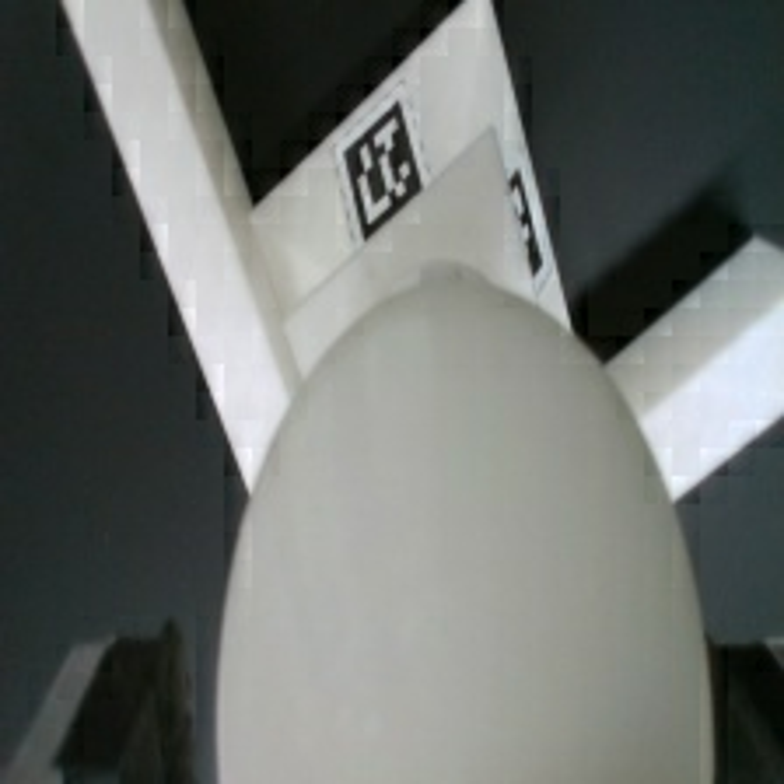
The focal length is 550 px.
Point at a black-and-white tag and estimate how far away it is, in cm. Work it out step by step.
Location: (379, 159)
Edges: (342, 171), (421, 156)
Size in the image = √((421 − 342)² + (171 − 156)²) = 80 px
True size ≈ 2.5 cm
Depth = focal length × true size / size in the image = 550 × 2.5 / 80 = 17.2 cm
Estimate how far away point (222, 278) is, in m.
0.161
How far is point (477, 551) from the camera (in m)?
0.064
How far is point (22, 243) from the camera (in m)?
0.189
